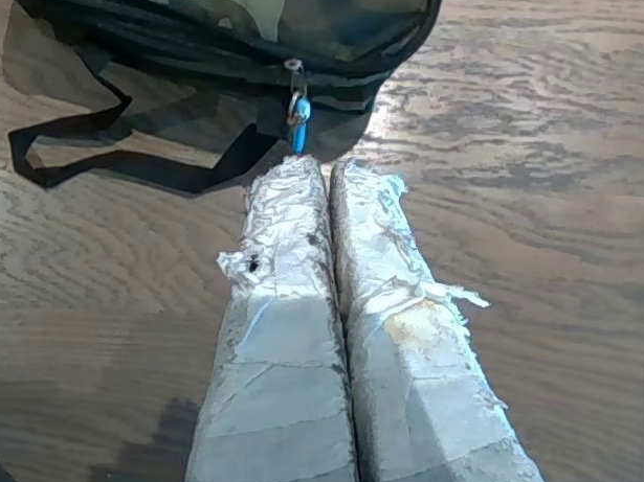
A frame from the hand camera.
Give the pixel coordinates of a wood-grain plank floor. (591,156)
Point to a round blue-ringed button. The camera can't see the round blue-ringed button from here.
